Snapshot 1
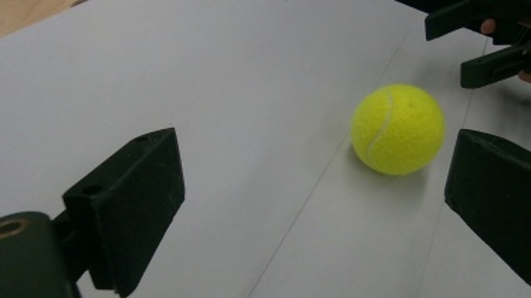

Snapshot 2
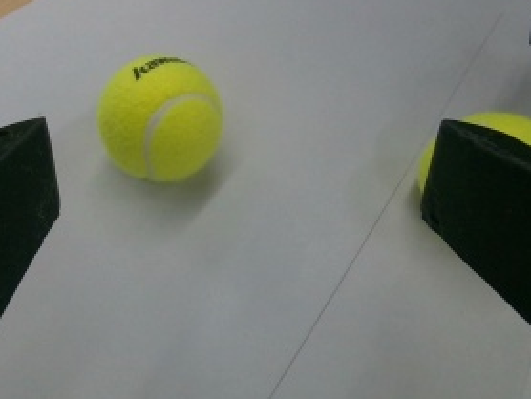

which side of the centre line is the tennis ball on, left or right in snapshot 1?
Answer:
Right
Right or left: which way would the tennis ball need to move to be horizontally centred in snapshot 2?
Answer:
Right
